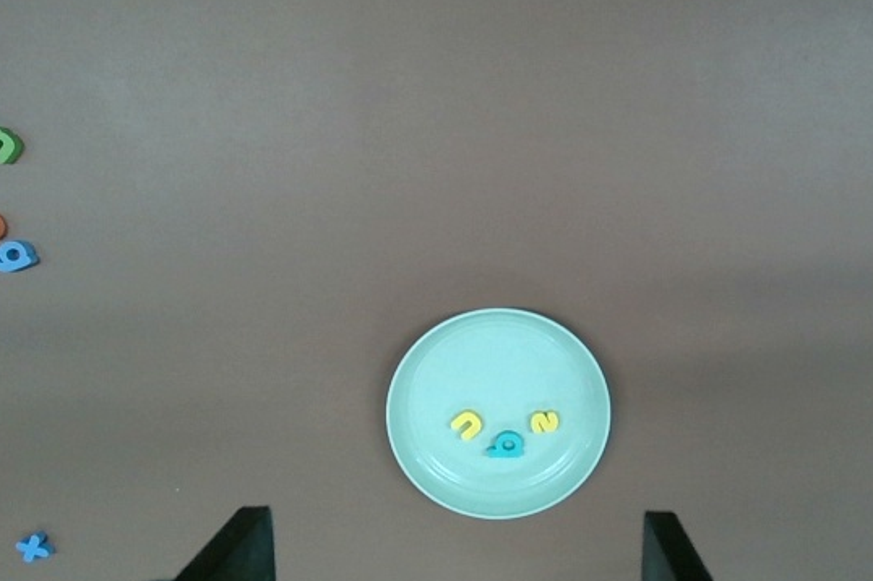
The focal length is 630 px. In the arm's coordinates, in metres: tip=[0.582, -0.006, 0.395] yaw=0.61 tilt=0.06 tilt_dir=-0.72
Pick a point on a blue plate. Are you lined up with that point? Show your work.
Blue plate: pixel (507, 367)
Spot straight below the gripper: (482, 285)
Offset right in the image ≈ 0.021 m
Offset up in the image ≈ -0.076 m
Image right, in the arm's axes = (cos(yaw), sin(yaw)) = (cos(0.61), sin(0.61)) = (0.820, 0.573)
Image up, in the arm's axes = (-sin(yaw), cos(yaw)) = (-0.573, 0.820)
Move = offset right × image right + offset up × image up = 0.021 × (0.820, 0.573) + (-0.076) × (-0.573, 0.820) = (0.061, -0.050) m
Target = tip + move = (0.582, -0.006) + (0.061, -0.050) = (0.643, -0.056) m
Distance to move = √(0.061² + (-0.050)²) = 0.079 m
Lined up (within 0.02 m)? 0.079 ≥ 0.02, so no
